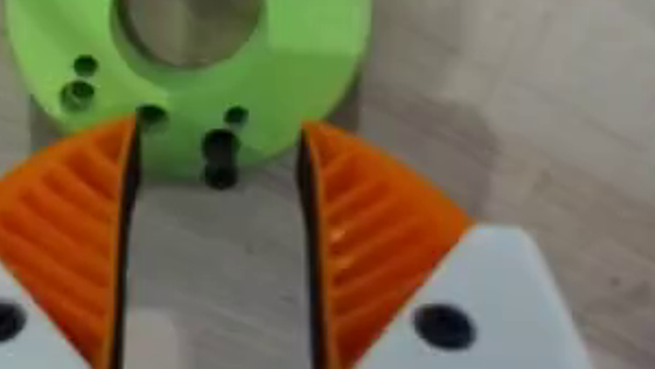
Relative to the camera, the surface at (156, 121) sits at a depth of 20 cm.
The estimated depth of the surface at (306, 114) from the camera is 21 cm.
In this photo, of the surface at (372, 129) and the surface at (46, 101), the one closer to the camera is the surface at (46, 101).
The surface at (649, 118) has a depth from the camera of 24 cm.
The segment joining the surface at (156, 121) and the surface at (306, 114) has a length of 4 cm.
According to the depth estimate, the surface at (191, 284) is 25 cm from the camera.
